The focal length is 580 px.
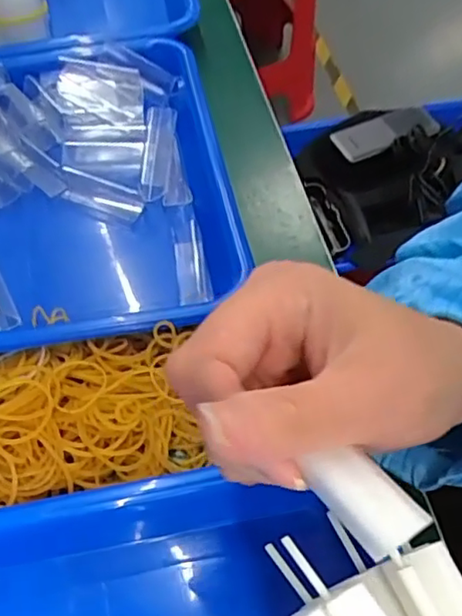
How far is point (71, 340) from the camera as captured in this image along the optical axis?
28.8cm

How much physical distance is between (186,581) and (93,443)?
7.5 cm

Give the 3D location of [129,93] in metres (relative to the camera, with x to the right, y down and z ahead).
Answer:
(-0.072, -0.136, 0.415)

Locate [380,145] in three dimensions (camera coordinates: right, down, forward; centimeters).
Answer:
(16.9, -17.9, 78.6)

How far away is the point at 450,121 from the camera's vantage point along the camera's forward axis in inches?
33.27

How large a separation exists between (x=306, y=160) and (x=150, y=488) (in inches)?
25.13

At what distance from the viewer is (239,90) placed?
900 millimetres

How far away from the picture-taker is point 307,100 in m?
1.608

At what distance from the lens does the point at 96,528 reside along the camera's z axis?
0.757 feet

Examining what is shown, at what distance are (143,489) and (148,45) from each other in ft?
1.073

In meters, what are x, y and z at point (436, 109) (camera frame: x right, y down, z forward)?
(0.245, -0.231, 0.843)

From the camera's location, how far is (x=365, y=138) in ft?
2.584

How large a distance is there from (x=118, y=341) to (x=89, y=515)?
0.317 ft

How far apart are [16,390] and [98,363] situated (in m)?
0.043

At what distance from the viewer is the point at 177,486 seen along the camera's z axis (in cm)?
23.7

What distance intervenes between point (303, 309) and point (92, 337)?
0.150m

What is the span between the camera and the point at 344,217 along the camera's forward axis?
0.737m

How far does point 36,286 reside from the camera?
330mm
